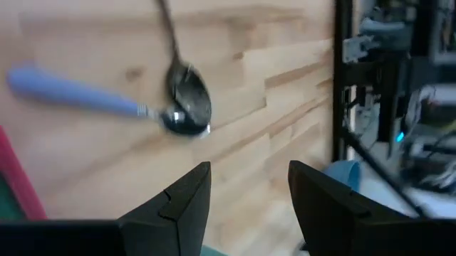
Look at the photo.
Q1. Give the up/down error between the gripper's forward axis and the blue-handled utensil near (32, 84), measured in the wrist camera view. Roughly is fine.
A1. 32 millimeters up

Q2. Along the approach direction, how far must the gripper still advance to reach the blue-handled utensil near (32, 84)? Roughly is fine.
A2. ~59 millimeters

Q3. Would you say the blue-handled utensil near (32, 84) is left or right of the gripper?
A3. left

